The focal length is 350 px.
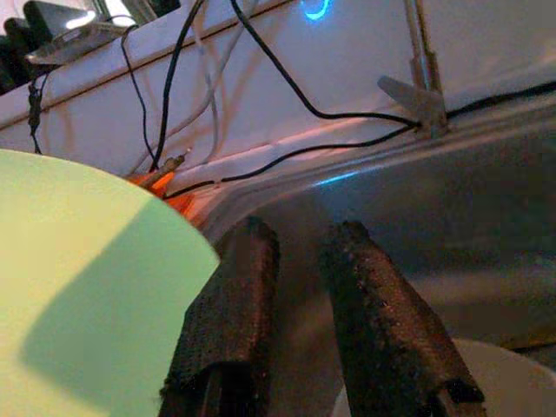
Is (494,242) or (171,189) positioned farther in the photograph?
(171,189)

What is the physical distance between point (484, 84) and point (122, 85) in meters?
0.48

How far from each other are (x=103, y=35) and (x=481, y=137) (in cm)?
47.6

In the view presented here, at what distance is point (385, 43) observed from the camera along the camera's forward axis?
41.9 cm

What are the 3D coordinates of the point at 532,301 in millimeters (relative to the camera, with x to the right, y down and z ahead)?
(273, 102, 367)

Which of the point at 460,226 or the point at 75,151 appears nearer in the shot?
the point at 460,226

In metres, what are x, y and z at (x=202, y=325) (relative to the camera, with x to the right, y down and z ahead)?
(-0.013, 0.022, 0.063)

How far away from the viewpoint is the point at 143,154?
533 millimetres

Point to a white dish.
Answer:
(508, 387)

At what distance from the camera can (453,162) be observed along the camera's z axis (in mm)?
366

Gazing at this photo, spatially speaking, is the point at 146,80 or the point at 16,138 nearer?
the point at 146,80

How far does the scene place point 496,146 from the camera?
351mm

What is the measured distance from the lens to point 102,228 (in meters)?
0.16

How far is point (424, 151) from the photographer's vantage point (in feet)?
1.23

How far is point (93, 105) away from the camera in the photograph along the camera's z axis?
52.2cm

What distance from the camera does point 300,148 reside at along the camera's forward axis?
1.593 ft

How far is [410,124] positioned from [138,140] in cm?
39.0
